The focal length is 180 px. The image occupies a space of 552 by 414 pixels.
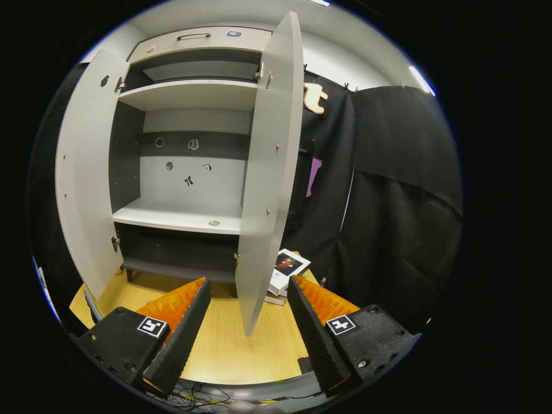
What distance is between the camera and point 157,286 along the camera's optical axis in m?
0.48

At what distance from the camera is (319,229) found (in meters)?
1.30

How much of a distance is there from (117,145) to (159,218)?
334 millimetres

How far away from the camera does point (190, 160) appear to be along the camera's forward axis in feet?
1.91

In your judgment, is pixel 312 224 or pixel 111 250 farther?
pixel 312 224

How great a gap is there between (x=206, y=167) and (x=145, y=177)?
10.37 inches

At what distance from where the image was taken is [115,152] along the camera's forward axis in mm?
335

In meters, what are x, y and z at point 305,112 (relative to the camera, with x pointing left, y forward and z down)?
(-0.243, 1.017, -0.743)

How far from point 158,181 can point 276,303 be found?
705mm

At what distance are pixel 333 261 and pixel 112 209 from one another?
1.48m

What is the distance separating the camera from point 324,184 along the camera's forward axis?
3.967ft

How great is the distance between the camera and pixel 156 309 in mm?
71

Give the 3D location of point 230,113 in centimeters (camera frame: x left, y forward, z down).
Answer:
(15.2, 55.7, -41.5)

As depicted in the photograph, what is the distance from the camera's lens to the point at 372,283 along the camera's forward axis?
934 millimetres

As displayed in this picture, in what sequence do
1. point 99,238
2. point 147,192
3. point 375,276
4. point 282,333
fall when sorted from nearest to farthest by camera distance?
point 99,238
point 282,333
point 147,192
point 375,276

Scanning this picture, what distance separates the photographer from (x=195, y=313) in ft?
0.28

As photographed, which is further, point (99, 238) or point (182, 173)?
point (182, 173)

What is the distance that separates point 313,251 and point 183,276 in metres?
1.09

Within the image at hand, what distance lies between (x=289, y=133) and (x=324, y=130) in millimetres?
1106

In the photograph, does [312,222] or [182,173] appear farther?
[312,222]

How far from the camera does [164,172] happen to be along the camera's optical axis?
1.843ft

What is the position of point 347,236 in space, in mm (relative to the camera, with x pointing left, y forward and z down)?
(-564, 1241, 241)

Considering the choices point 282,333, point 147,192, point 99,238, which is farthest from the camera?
point 147,192
